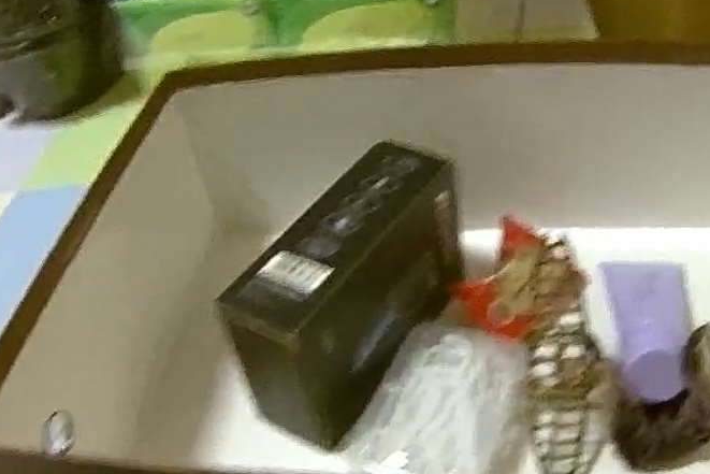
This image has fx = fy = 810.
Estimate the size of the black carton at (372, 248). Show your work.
Physical size ~ 14.0 cm
Edge pixels: (255, 400), (442, 159)
Size in the image = sqrt((442 - 255)**2 + (400 - 159)**2) = 305 px
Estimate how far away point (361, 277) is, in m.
0.338
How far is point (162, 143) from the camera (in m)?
0.404
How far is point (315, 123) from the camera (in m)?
0.419
